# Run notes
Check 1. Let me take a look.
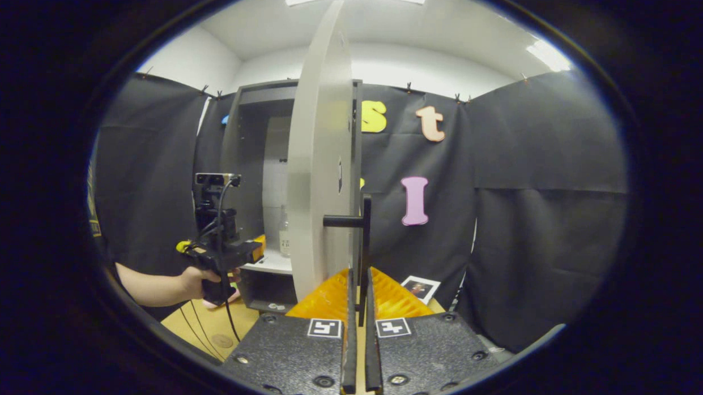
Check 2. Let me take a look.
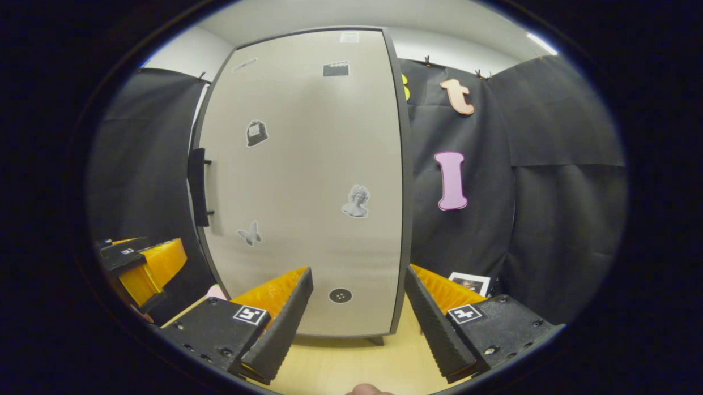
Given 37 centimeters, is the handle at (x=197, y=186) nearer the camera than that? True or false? True
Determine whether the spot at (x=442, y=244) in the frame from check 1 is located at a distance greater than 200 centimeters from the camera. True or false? False
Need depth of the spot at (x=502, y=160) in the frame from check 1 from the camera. Approx. 87.9 centimeters
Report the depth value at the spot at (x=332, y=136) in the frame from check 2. Approx. 23.0 centimeters
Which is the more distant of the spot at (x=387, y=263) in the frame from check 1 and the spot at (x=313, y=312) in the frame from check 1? The spot at (x=387, y=263) in the frame from check 1
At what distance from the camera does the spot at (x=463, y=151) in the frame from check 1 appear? Approx. 111.5 centimeters
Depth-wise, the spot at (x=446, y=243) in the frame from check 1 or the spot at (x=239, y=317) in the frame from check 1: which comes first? The spot at (x=239, y=317) in the frame from check 1
